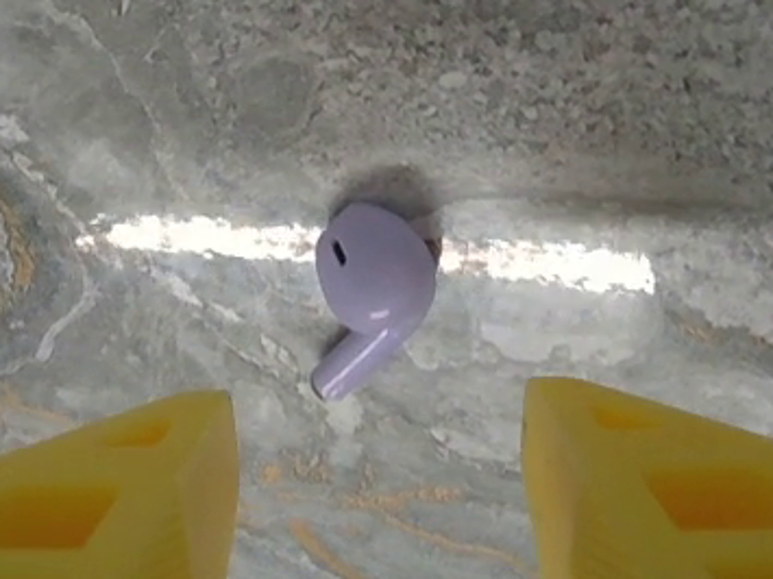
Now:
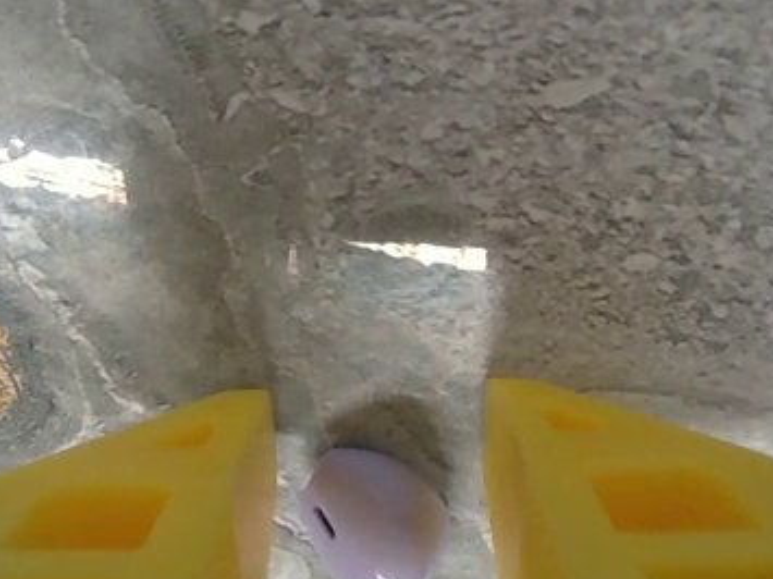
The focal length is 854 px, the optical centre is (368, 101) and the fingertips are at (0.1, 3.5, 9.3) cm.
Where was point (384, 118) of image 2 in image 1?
out of view
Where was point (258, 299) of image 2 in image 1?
[180, 157]
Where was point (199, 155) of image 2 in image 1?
[112, 45]
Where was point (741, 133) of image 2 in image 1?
out of view
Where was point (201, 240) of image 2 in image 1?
[129, 114]
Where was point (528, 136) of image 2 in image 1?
out of view
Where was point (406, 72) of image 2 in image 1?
out of view
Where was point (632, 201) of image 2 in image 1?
[429, 27]
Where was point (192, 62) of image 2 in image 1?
out of view
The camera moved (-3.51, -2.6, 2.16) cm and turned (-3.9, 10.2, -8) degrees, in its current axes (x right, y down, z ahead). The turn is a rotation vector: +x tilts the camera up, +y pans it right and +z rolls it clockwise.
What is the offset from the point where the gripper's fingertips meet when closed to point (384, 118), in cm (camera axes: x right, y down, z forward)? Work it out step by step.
Match in image 1: out of view, so can't triangulate
Depth: about 8.0 cm
Right of the camera = (x - centre x) * depth / focal length = (384 - 368) * 8.0 / 854 = 0.1 cm
Down from the camera = (y - centre y) * depth / focal length = (118 - 101) * 8.0 / 854 = 0.2 cm
From the fingertips = (right, down, depth) - fingertips = (0.1, 0.2, 8.0) - (0.1, 3.5, 9.3) = (0.0, -3.3, -1.3) cm
Between the fingers? no
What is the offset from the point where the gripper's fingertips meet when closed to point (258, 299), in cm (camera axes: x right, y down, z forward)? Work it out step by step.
Match in image 1: (180, 157)
Lens distortion: small
With the camera's turn undone = (180, 157) rotated by (3.9, -10.2, 8) degrees = (11, 61)
Disparity in x = 11 - 258 = -247 px
Pixels from centre = 11 - 368 = -357 px
Depth = (focal length * move right - pixels from centre * move ahead) / disparity = (854 * (-3.51) - (-357) * 2.16) / (-247) = (-2997.54 - (-771.12)) / (-247) = -2226.42 / (-247) = 9.0 cm
Right of the camera = (x - centre x) * depth / focal length = (258 - 368) * 9.0 / 854 = -1.2 cm
Down from the camera = (y - centre y) * depth / focal length = (299 - 101) * 9.0 / 854 = 2.1 cm
From the fingertips = (right, down, depth) - fingertips = (-1.2, 2.1, 9.0) - (0.1, 3.5, 9.3) = (-1.3, -1.4, -0.3) cm
Between the fingers? maybe
